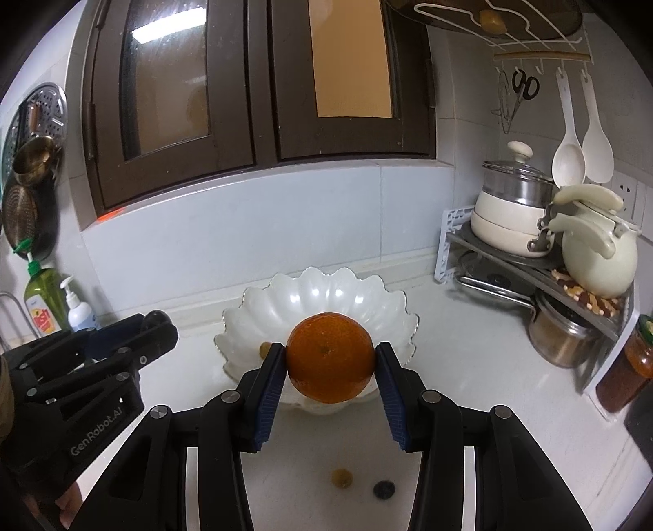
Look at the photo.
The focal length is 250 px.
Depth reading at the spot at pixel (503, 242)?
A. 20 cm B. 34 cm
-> B
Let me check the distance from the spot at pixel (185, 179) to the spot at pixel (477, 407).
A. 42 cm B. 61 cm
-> B
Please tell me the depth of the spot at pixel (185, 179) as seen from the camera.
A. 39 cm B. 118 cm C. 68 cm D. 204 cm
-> A
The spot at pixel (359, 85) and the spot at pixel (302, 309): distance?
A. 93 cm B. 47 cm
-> B
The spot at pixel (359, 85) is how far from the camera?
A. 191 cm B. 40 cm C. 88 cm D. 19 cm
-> B
